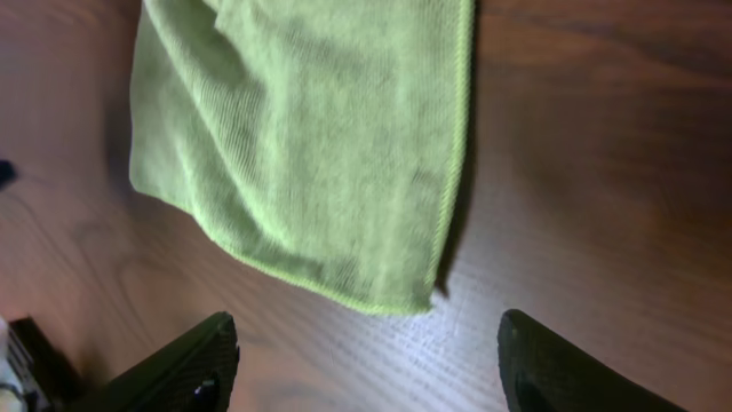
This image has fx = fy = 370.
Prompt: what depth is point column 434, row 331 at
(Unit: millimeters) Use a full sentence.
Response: Relative to the camera, point column 434, row 331 sits at a depth of 173 mm.

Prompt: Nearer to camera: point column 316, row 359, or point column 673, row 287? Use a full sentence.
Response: Comparing point column 316, row 359 with point column 673, row 287, the nearer to the camera is point column 673, row 287.

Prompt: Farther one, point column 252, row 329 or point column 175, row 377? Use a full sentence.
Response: Of point column 252, row 329 and point column 175, row 377, the one farther from the camera is point column 252, row 329.

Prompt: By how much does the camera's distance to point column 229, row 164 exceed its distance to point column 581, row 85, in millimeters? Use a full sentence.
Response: In this image, point column 229, row 164 is behind point column 581, row 85 by roughly 93 mm.

